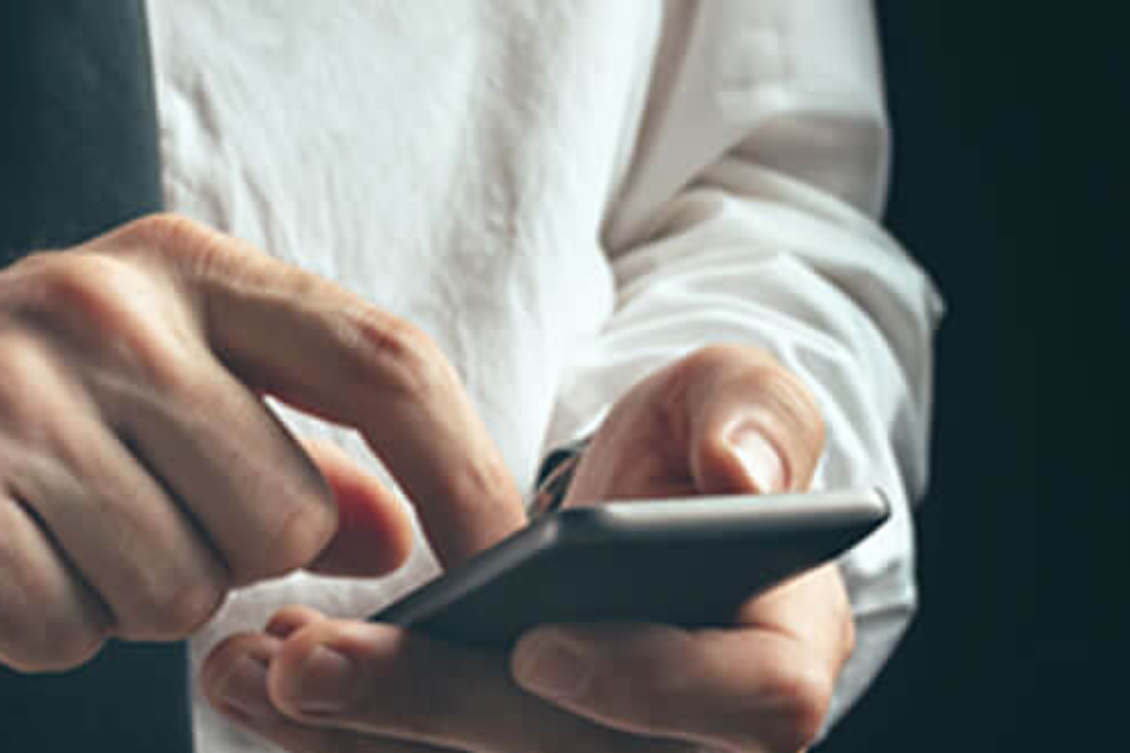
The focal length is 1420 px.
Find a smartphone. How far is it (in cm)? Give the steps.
Pixel: (637, 561)
Endpoints: (376, 616), (888, 511)
Size in the image = √((888 − 376)² + (616 − 511)²) = 523 px
Physical size ≈ 11.5 cm
Distance from the camera = focal length × physical size / size in the image = 1420 × 11.5 / 523 = 31.2 cm
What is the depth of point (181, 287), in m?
0.331
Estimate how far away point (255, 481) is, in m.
0.320
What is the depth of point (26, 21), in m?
0.454
